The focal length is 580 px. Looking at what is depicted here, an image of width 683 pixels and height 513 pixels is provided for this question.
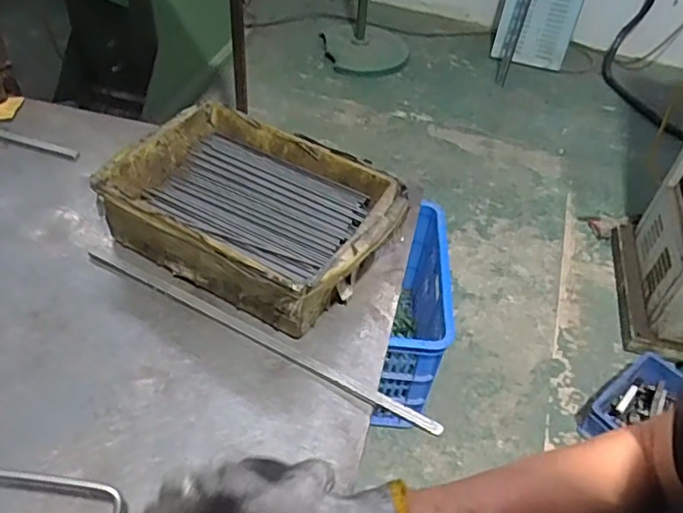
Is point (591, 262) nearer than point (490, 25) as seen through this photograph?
Yes

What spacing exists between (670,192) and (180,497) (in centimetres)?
153.3

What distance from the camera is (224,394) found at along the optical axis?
476mm

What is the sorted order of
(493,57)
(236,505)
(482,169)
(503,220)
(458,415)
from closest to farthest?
(236,505) < (458,415) < (503,220) < (482,169) < (493,57)

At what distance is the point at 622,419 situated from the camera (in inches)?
48.71

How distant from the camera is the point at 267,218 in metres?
0.570

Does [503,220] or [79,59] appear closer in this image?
[503,220]

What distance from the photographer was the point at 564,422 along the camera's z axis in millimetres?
1260

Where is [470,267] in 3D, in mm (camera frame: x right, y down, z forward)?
(348, 29, 1571)

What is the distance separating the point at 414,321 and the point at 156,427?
958mm

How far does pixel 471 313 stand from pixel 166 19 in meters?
1.353

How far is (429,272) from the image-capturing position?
1.315m

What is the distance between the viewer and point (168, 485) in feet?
1.077

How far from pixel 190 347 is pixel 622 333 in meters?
1.257

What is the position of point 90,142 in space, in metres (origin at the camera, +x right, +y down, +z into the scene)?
(-0.291, -0.133, 0.679)

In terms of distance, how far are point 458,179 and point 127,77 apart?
1.148 metres

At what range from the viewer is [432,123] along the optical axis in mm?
2039

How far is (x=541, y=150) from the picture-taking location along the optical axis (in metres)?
1.967

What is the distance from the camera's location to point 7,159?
65.1 centimetres

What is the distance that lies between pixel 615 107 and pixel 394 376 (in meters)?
1.573

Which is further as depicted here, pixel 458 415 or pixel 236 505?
pixel 458 415

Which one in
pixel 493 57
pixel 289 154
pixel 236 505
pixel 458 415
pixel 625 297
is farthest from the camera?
pixel 493 57

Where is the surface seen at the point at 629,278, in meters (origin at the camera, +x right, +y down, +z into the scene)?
(0.748, 0.057, 1.519)
